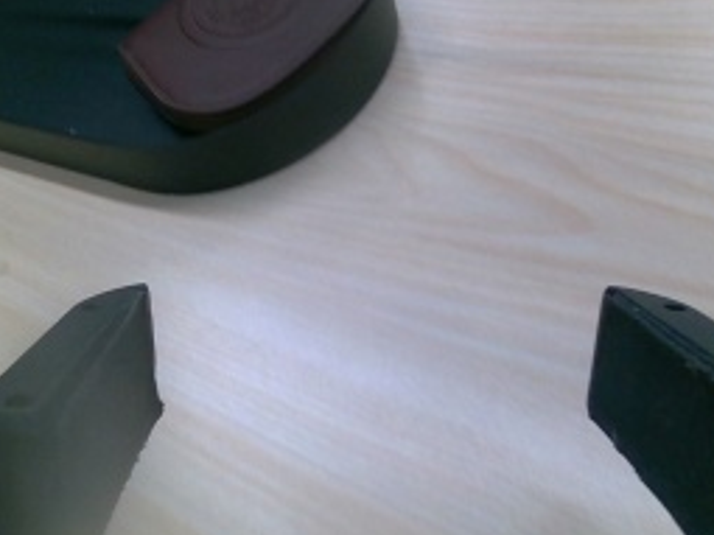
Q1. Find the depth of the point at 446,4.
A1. I'd say 0.26 metres.

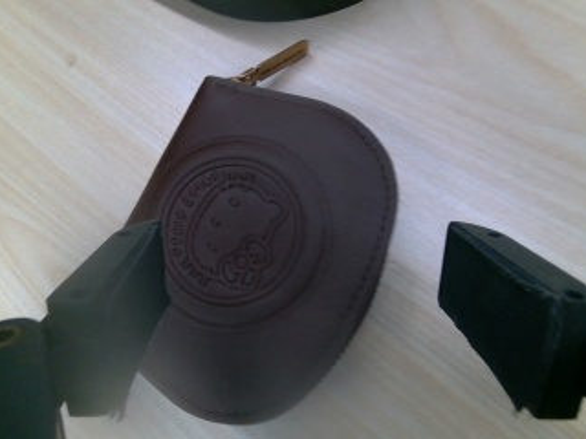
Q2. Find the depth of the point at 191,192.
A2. I'd say 0.13 metres.

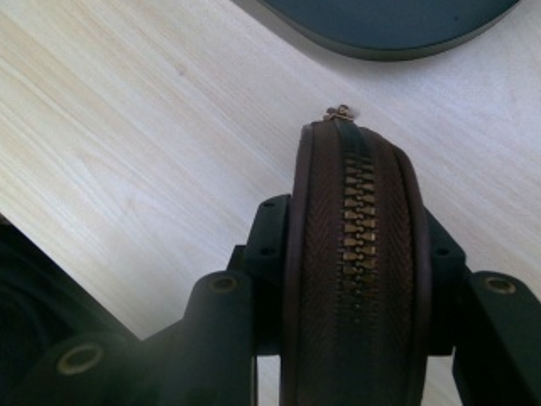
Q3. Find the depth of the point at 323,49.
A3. I'd say 0.18 metres.

